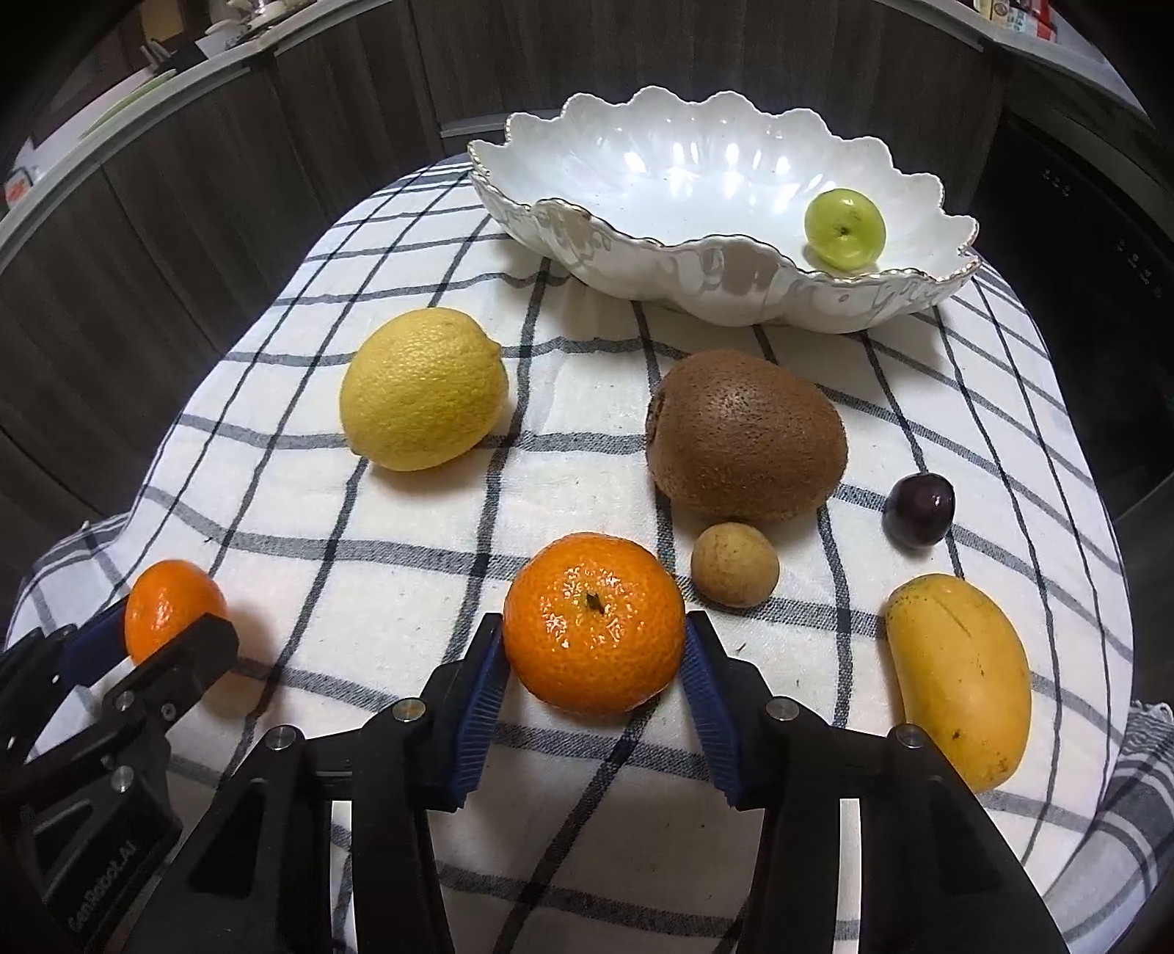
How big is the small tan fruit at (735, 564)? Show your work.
Actual size ≈ 2.4 cm
Endpoints: (735, 522), (735, 607)
Size in pixels = 607 - 522 = 85 px
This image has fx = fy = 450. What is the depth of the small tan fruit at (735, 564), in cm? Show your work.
Depth = focal length × actual size / size in pixels = 450 × 2.4 / 85 = 12.7 cm
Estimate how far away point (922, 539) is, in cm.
12.9
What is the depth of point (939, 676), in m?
0.09
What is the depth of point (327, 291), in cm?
23.9
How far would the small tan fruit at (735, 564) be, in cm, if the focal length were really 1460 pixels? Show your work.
Depth = focal length × actual size / size in pixels = 1460 × 2.4 / 85 = 41.2 cm
